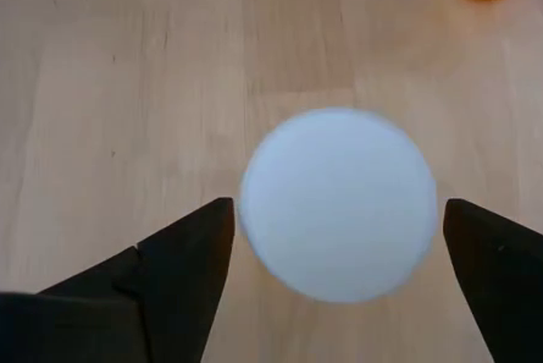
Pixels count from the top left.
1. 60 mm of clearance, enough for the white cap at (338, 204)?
Yes
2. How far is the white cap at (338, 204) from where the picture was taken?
The white cap at (338, 204) sits about 92 mm away.
